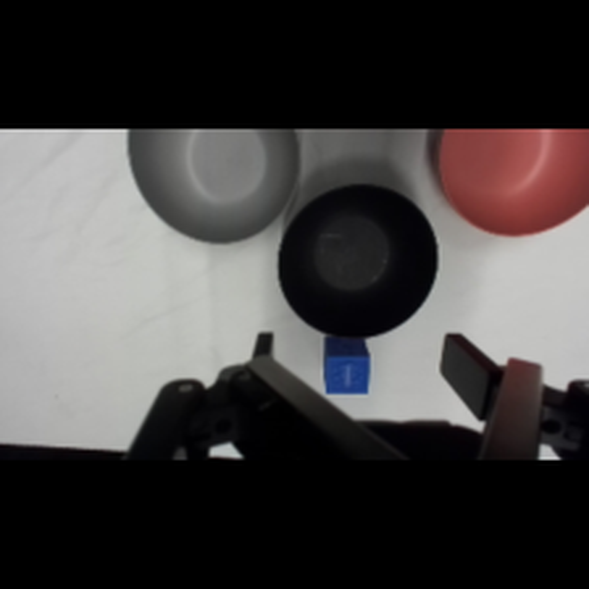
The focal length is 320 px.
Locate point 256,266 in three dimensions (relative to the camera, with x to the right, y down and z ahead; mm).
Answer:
(-52, -42, 418)

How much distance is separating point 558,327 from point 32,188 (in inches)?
27.81

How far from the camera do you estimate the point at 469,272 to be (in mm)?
409

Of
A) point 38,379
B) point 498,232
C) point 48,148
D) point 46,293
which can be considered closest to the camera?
point 498,232

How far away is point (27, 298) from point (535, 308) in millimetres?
695

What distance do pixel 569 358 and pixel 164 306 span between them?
569 millimetres

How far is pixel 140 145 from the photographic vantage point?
333mm

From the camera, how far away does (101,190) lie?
395 mm

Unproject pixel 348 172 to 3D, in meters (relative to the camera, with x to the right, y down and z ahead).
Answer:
(0.062, -0.149, 0.375)

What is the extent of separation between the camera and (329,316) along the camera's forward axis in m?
0.40

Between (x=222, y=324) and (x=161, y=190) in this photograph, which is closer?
(x=161, y=190)

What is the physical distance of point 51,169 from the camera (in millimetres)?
389

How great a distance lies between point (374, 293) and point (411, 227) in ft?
0.32

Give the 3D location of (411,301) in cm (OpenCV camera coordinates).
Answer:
(13.4, 0.3, 36.8)

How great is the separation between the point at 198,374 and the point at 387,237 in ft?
1.09

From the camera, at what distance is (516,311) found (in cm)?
42.4

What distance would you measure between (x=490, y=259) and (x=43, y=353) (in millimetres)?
642

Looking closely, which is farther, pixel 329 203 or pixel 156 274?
pixel 156 274

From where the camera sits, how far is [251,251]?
41.1 cm

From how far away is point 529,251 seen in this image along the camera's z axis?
39.6cm

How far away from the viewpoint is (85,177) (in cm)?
39.0

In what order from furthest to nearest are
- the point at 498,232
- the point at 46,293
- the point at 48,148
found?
the point at 46,293 → the point at 48,148 → the point at 498,232

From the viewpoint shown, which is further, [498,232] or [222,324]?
[222,324]
